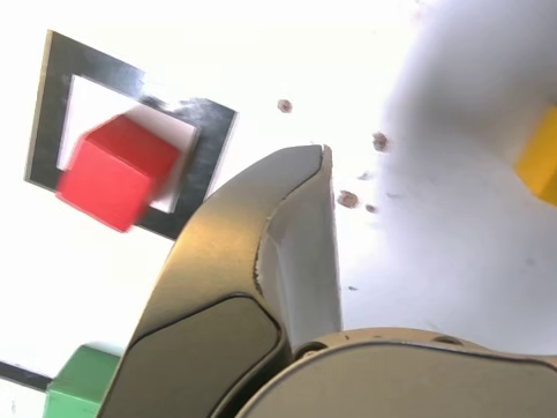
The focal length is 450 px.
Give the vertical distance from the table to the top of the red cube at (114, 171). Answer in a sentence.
Measured up from the table, the highest point of the red cube at (114, 171) is at 4.0 centimeters.
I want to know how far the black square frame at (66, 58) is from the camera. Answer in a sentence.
The range from the camera to the black square frame at (66, 58) is 23.9 centimeters.
